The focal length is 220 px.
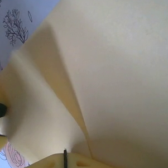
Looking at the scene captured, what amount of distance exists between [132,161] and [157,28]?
1.74 inches

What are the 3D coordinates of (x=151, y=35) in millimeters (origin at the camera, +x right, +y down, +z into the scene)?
(20, -15, 66)

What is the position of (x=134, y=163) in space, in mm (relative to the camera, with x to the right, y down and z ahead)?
(17, 27, 76)

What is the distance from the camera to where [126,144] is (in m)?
0.077

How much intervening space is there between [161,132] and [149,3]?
0.127 ft

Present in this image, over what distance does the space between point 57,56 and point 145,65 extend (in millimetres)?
39

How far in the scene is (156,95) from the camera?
6.8 centimetres

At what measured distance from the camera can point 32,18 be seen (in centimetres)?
10.0

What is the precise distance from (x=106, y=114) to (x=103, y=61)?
1.9 cm

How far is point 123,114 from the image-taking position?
76 mm

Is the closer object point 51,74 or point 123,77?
point 123,77

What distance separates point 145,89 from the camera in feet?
0.228

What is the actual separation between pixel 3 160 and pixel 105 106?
0.095m

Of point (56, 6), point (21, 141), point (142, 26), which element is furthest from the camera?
point (21, 141)

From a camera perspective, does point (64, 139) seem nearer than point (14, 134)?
Yes

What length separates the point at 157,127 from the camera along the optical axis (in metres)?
0.069

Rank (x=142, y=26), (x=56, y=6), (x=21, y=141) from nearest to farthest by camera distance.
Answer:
(x=142, y=26) → (x=56, y=6) → (x=21, y=141)

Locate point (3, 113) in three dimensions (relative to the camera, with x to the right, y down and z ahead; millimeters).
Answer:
(-46, 17, 122)

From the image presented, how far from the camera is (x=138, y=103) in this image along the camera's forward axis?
7.2cm

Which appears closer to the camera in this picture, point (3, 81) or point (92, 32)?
point (92, 32)

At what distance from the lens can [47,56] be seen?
0.318ft

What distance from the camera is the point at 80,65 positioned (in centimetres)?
8.5
